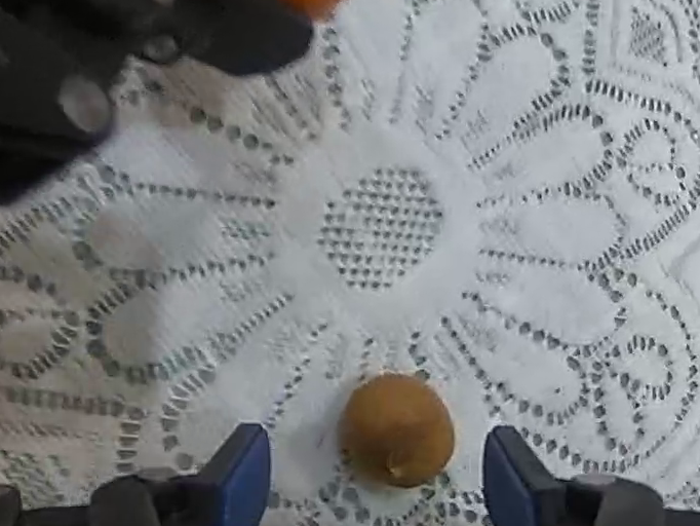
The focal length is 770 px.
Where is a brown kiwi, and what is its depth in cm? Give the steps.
Location: (398, 428)
Opposite edges: (339, 416), (456, 445)
Apparent span = sqrt((456 - 339)^2 + (445 - 416)^2) = 121 px
Real span ≈ 3.0 cm
Distance = focal length * real span / apparent span = 770 * 3.0 / 121 = 19.1 cm
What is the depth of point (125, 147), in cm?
18.4
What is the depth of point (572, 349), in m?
0.22
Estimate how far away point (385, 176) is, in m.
0.20
